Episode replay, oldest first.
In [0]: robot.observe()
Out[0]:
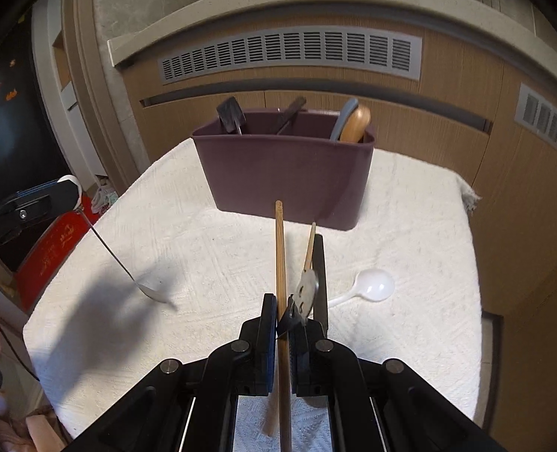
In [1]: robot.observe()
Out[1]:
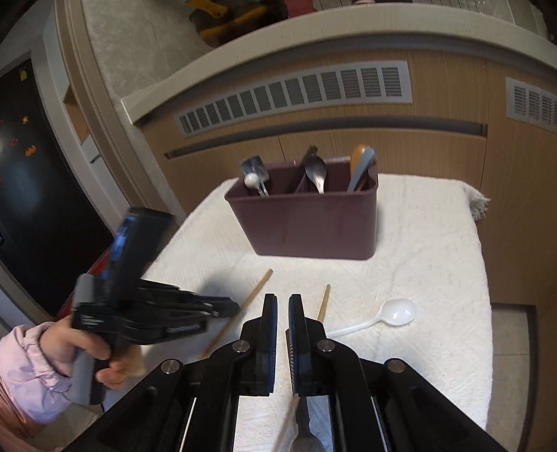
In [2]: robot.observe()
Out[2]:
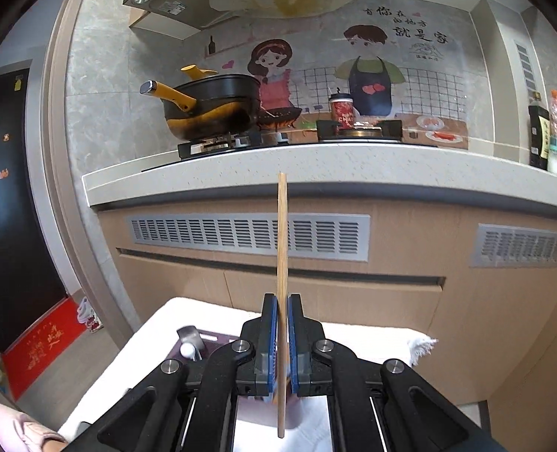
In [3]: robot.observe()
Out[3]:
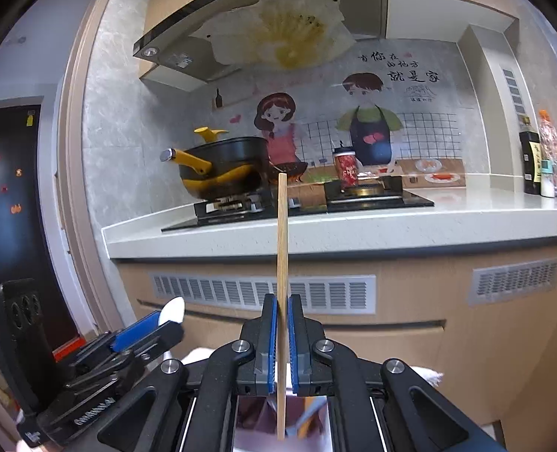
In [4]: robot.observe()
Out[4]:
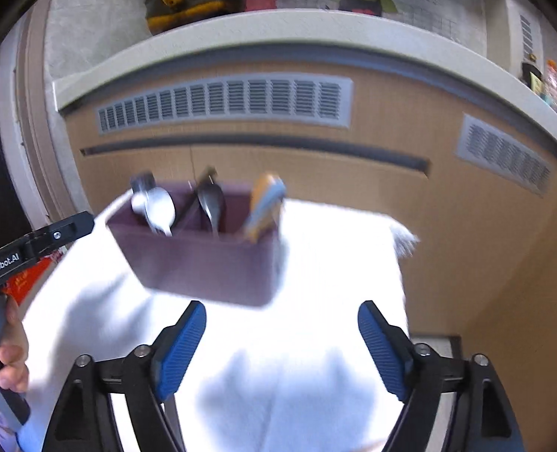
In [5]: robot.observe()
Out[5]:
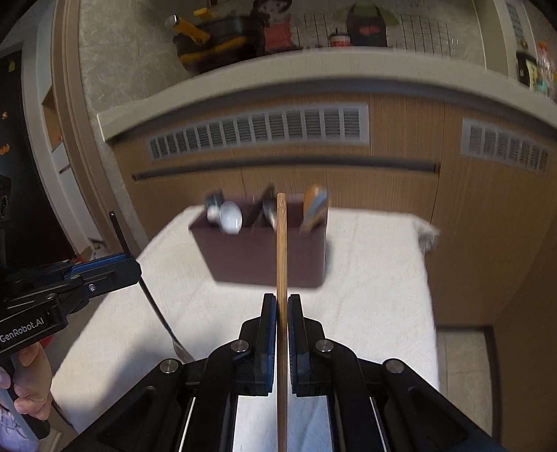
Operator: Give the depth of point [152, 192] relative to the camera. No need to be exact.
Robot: About 26 inches.
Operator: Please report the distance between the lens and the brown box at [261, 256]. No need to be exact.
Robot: About 12 inches.
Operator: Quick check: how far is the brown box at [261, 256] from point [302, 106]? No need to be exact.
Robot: About 12 inches.
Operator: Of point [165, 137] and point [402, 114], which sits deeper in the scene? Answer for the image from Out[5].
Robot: Point [165, 137].
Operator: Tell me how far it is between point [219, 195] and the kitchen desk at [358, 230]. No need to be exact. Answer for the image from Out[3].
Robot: About 18 inches.
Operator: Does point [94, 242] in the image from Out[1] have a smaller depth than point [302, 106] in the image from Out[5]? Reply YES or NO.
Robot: NO.
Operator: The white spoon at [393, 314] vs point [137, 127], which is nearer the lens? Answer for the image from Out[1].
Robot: The white spoon at [393, 314].
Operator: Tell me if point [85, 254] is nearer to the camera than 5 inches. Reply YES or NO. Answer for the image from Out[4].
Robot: NO.
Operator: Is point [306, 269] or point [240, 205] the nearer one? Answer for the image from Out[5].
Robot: Point [306, 269].
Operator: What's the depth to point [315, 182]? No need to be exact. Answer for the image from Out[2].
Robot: About 13 inches.
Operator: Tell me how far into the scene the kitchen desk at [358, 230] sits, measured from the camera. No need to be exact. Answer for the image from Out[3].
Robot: About 13 inches.
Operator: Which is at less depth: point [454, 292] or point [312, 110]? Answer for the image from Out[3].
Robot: Point [454, 292].
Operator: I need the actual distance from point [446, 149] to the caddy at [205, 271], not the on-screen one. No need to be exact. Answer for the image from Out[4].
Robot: About 16 inches.
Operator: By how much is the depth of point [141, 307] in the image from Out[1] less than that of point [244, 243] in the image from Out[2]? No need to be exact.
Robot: 11 inches.
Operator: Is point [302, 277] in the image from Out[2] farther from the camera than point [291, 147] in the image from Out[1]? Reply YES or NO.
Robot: NO.
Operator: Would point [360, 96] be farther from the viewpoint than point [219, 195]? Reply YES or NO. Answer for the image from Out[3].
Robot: YES.
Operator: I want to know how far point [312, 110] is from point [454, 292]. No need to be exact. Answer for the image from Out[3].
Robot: About 33 inches.
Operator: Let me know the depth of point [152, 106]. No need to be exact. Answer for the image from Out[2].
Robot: About 30 inches.
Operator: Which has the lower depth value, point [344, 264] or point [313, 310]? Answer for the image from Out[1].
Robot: Point [313, 310].
